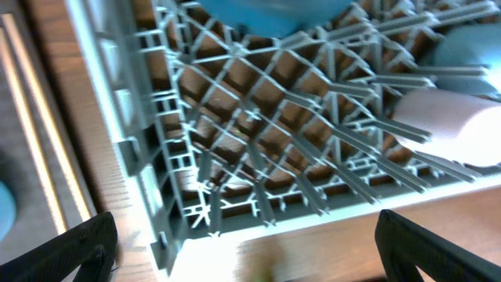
Is the gap between the fingertips and the grey rack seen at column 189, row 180 smaller than 39cm?
Yep.
